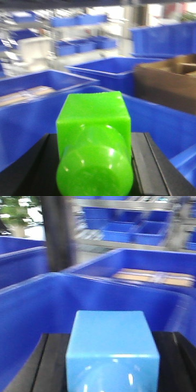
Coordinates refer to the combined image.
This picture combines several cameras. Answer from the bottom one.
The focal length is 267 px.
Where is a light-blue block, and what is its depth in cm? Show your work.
Position in the image: (113, 340)
Opposite edges: (66, 364), (159, 364)
Span in the image = 159 - 66 = 93 px
Physical span ≈ 3.1 cm
Depth = focal length * physical span / span in the image = 267 * 3.1 / 93 = 8.9 cm
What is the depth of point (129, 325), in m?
0.10
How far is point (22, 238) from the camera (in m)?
1.03
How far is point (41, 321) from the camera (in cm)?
57.0
